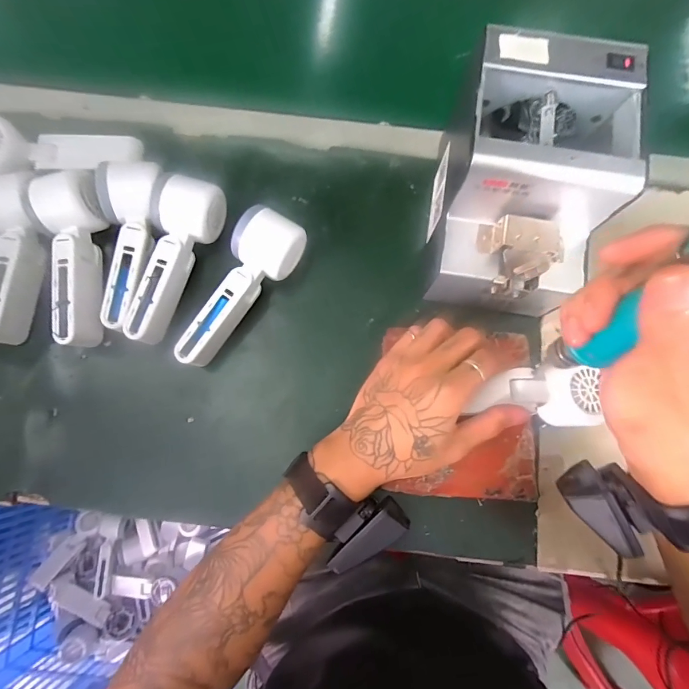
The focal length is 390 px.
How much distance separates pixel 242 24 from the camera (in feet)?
1.756

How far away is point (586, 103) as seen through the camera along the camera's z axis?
0.999 ft

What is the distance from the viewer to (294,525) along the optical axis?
28.8 cm

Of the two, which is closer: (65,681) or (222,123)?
(222,123)

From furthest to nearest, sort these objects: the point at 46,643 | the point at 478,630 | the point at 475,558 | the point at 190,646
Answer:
the point at 46,643
the point at 478,630
the point at 475,558
the point at 190,646

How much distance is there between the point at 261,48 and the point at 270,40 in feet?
0.057

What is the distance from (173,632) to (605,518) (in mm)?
308

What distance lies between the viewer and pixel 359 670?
0.350 metres

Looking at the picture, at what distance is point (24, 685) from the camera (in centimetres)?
64.9

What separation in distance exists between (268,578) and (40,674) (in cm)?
73.1

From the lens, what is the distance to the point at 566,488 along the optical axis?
0.265 metres

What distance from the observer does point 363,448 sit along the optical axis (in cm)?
29.5

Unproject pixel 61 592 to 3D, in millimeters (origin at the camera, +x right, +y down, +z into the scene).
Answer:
(-530, 464, 729)

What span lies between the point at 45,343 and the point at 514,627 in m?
0.603

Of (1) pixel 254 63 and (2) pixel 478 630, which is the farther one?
(1) pixel 254 63

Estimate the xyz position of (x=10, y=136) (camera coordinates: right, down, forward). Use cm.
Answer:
(-32.5, -20.2, 37.8)

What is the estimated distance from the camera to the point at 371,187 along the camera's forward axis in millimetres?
424

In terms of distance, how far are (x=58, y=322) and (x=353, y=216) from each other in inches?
11.79

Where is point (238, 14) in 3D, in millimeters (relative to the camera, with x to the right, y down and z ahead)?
(-143, -448, 527)

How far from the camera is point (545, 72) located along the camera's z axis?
28.6 centimetres

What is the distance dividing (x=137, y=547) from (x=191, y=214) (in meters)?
0.749

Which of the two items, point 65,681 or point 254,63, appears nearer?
point 254,63

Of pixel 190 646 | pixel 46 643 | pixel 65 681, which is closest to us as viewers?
pixel 190 646
